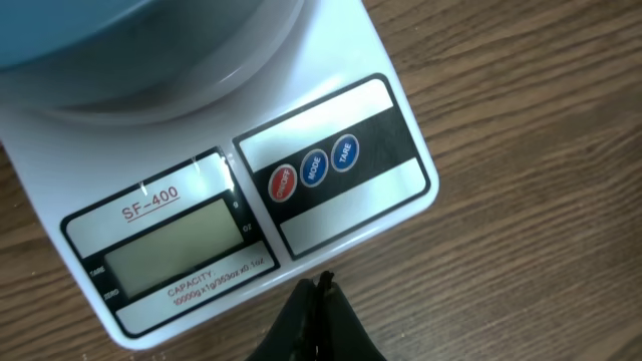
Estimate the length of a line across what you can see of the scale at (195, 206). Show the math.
Actual span ≈ 15.0 cm
Opposite edges: (51, 240), (396, 76)
Apparent span = √((396 − 51)² + (240 − 76)²) = 382 px
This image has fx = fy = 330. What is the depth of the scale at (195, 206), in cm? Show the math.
Distance from the camera = focal length × actual span ÷ apparent span = 330 × 15.0 ÷ 382 = 13.0 cm
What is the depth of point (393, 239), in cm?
15.5
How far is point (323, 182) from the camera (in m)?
0.135
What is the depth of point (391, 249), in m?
0.155
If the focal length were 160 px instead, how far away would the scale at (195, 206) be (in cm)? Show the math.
Distance from the camera = focal length × actual span ÷ apparent span = 160 × 15.0 ÷ 382 = 6.3 cm
